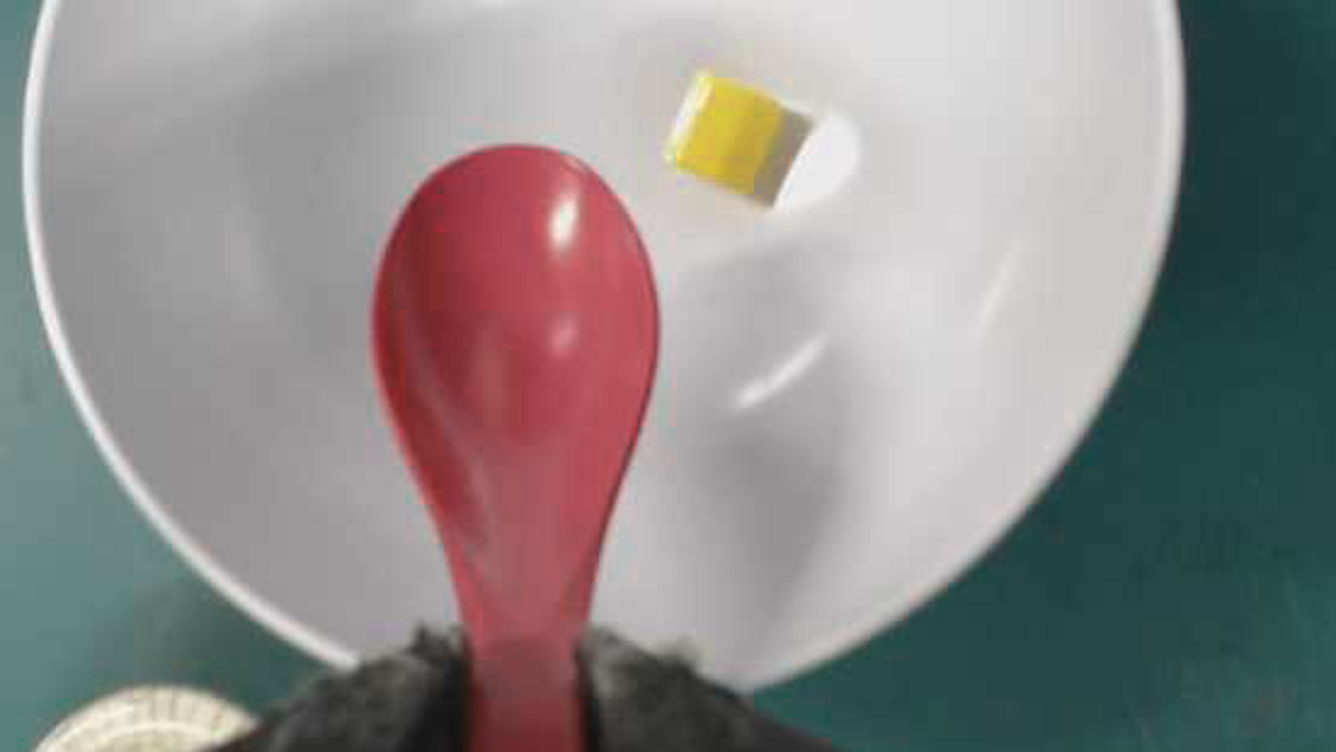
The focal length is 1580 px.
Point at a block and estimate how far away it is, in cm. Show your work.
Location: (731, 134)
Opposite edges: (708, 178), (744, 83)
Size in pixels = sqrt((744 - 708)**2 + (178 - 83)**2) = 102 px
True size ~ 1.6 cm
Distance = focal length * true size / size in pixels = 1580 * 1.6 / 102 = 24.8 cm
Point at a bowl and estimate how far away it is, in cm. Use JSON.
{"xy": [946, 365], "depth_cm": 24.0}
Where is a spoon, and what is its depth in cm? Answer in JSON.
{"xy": [510, 365], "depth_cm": 17.9}
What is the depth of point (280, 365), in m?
0.248
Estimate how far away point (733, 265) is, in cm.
26.2
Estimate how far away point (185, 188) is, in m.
0.241
